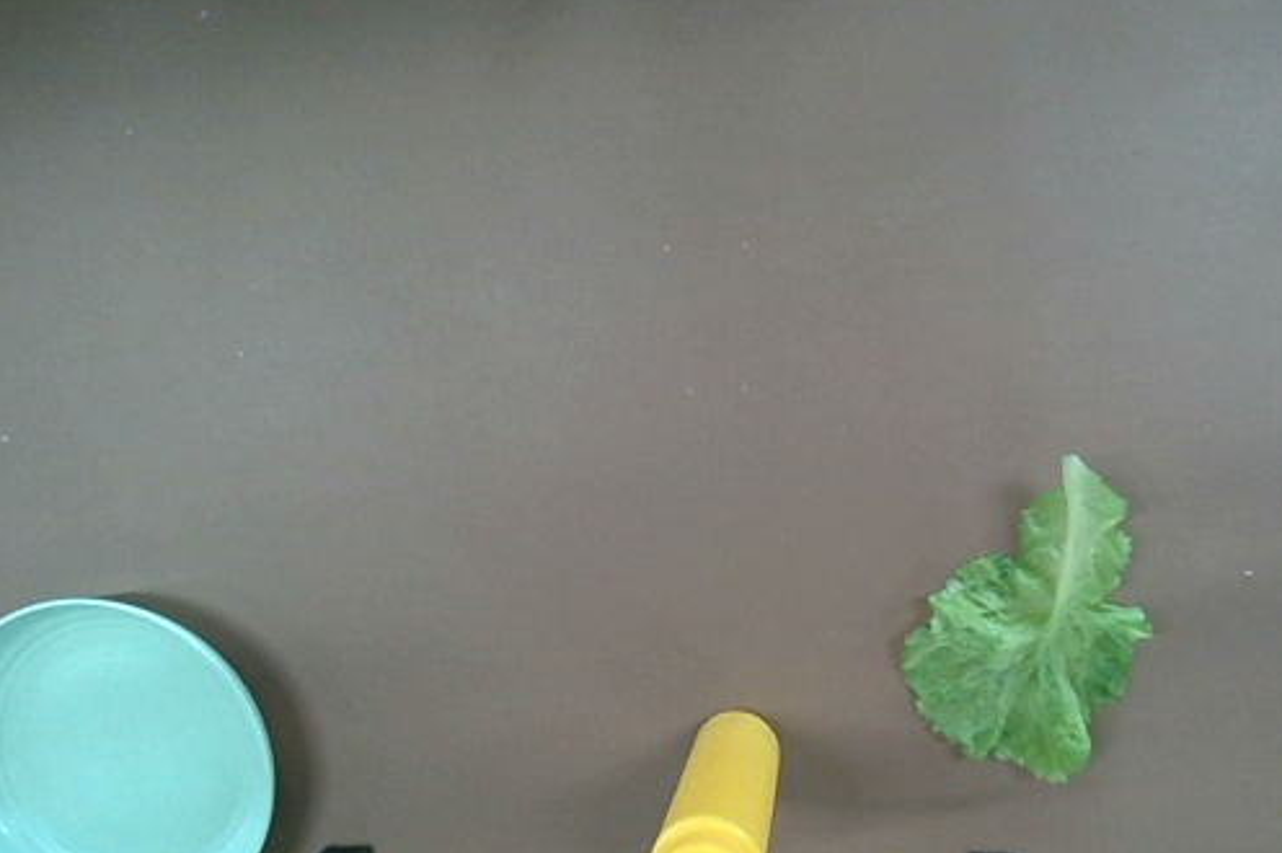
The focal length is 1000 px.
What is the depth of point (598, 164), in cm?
51.0
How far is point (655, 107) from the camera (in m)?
0.504
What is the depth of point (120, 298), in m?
0.537
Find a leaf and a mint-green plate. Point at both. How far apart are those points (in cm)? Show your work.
Leaf: pixel (1024, 650), depth ~ 51.4 cm
Mint-green plate: pixel (99, 745), depth ~ 57.0 cm
Difference in the image plane ~ 51.9 cm
Depth difference = 57.0 - 51.4 = 5.6 cm
Distance = sqrt(difference in the image plane**2 + depth difference**2) = sqrt(51.9**2 + 5.6**2) = 52.2 cm
